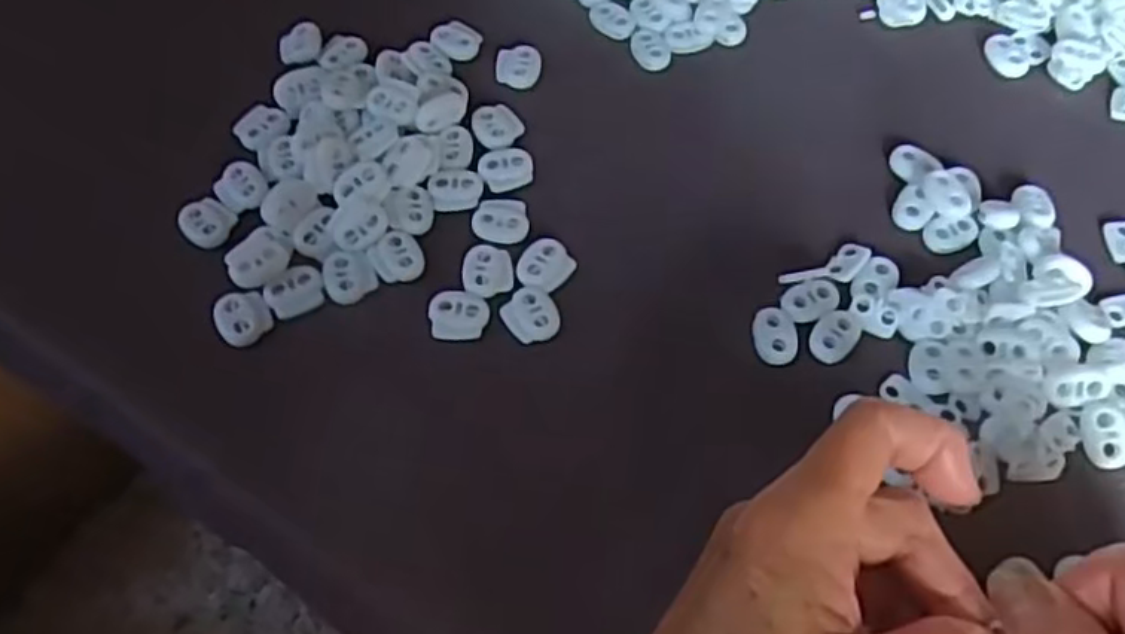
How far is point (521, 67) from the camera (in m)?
0.400
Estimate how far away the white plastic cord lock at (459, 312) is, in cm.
34.3
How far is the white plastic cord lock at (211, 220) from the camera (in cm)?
36.4
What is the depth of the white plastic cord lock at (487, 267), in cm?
35.1
